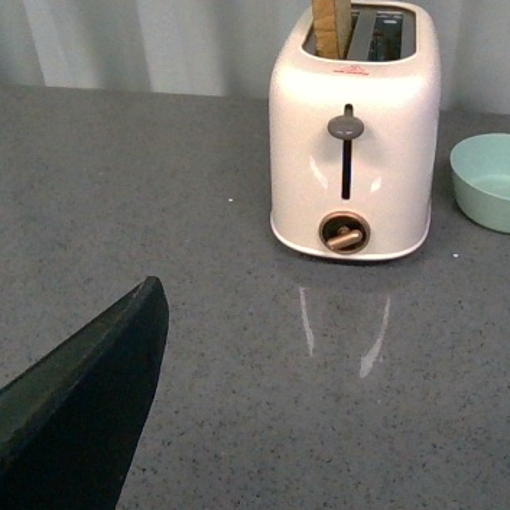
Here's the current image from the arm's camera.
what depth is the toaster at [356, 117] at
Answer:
Maybe 0.385 m.
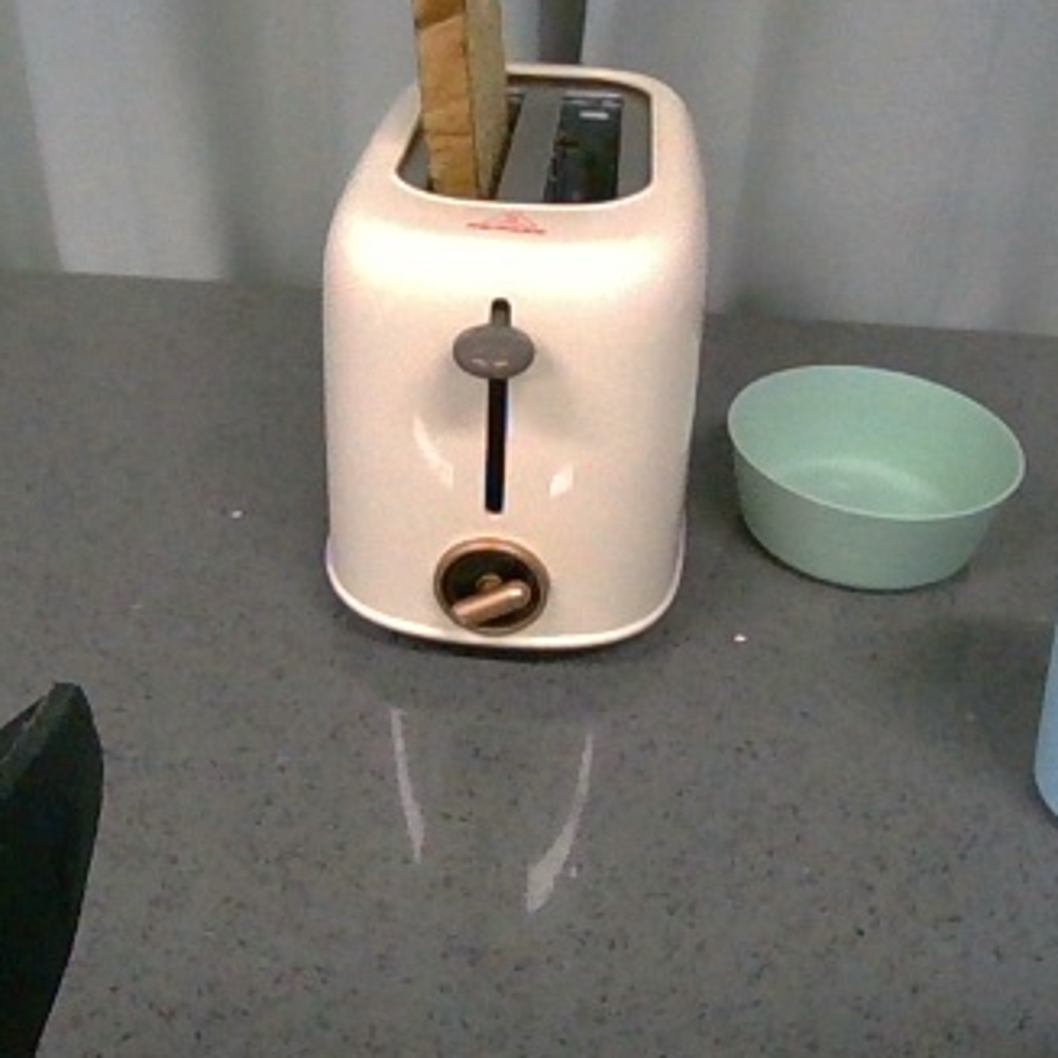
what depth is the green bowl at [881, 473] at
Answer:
Maybe 0.587 m.
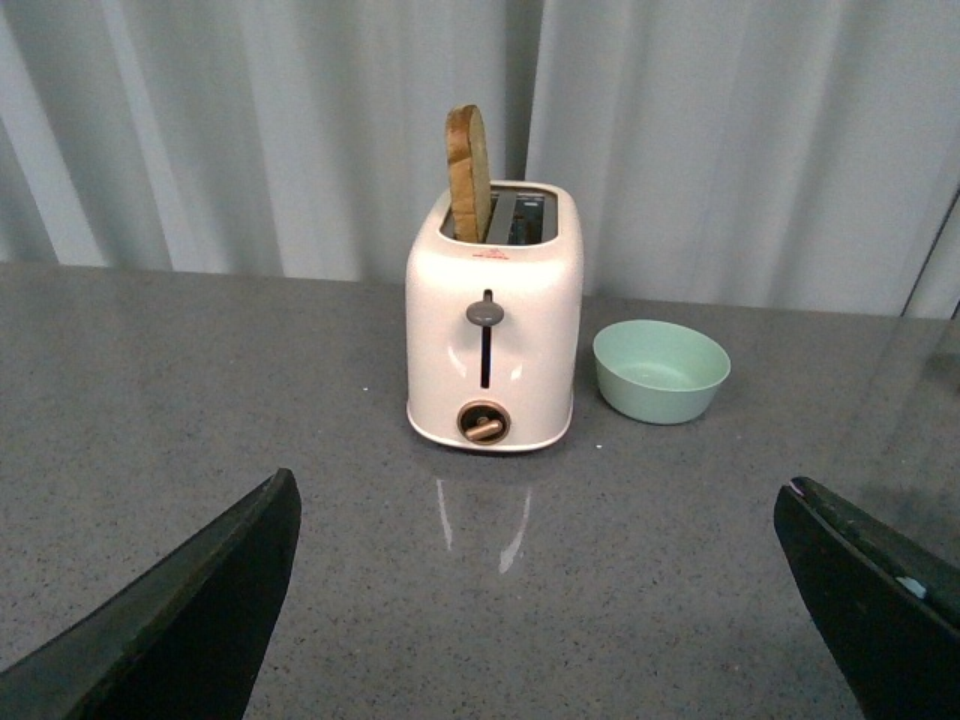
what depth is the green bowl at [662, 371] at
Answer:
Maybe 0.587 m.
